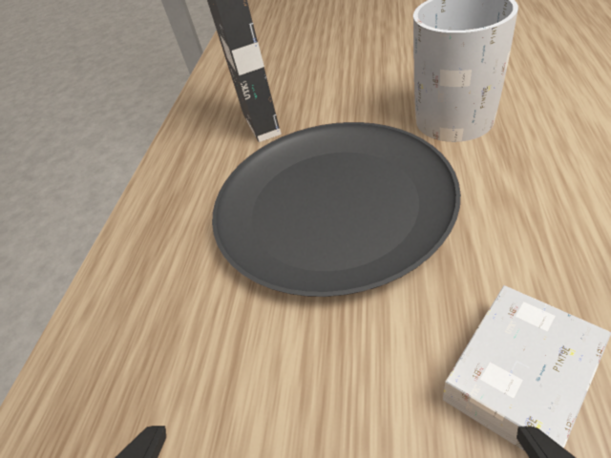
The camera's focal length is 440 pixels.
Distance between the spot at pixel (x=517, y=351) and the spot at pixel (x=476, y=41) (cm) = 27.5 centimetres
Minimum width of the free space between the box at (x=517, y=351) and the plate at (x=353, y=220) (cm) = 6.0 centimetres
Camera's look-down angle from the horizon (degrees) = 46°
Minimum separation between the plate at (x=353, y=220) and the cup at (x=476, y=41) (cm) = 2.4 centimetres
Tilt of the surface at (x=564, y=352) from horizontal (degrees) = 0°
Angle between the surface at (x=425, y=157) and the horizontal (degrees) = 27°
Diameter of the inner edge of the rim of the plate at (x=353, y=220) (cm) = 23.6 centimetres
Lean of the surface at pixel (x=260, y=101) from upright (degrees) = 0°
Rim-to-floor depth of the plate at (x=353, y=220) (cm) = 1.6 centimetres
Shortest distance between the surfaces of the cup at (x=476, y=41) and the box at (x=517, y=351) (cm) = 21.1 centimetres
